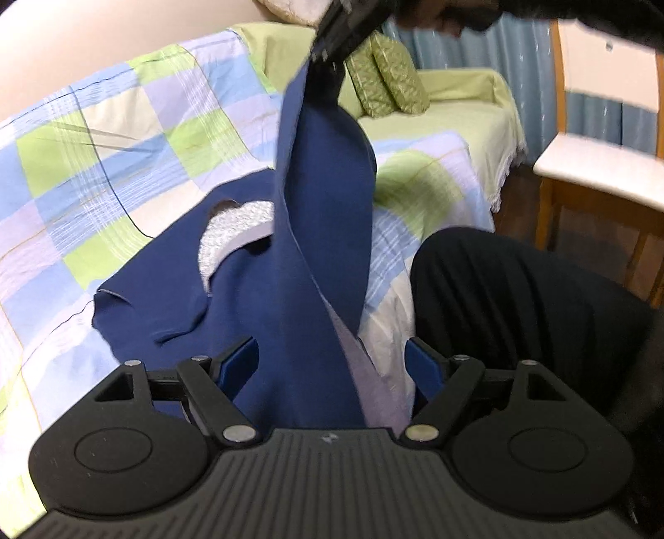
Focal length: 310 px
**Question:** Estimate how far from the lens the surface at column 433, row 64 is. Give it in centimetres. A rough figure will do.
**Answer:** The surface at column 433, row 64 sits about 115 centimetres away.

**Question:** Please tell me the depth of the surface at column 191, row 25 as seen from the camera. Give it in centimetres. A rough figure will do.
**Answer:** 67 centimetres.

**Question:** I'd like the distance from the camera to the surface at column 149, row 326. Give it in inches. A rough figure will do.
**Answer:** 10 inches, roughly.

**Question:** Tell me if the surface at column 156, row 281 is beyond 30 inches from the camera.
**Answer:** No.

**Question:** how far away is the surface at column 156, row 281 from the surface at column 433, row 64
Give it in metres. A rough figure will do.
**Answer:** 1.46 metres

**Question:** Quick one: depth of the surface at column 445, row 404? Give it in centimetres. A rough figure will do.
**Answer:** Roughly 7 centimetres from the viewpoint.

